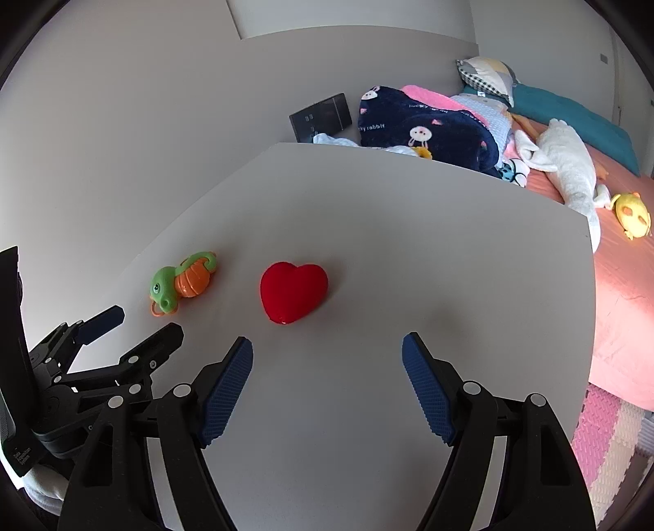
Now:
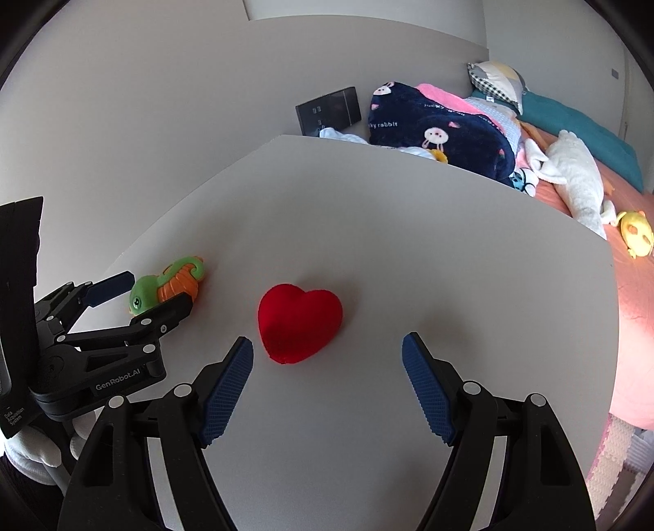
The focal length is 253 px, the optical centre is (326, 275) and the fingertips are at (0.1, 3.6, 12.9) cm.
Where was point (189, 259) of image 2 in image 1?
[203, 254]
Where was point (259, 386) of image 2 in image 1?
[260, 376]
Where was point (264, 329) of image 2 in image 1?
[267, 309]
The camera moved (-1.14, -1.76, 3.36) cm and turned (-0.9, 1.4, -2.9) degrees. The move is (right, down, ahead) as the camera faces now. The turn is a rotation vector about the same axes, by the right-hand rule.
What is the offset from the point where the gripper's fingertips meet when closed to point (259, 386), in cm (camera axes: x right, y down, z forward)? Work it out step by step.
In image 1: (260, 376)
Lens distortion: too large to triangulate
Depth by eye ≈ 12.9 cm
Right of the camera ≈ -3.8 cm
Down from the camera ≈ 6.3 cm
Offset = (right, down, depth) − fingertips = (-3.8, 6.3, 12.9) − (0.1, 3.6, 12.9) = (-3.9, 2.7, 0.0) cm
Between the fingers? no
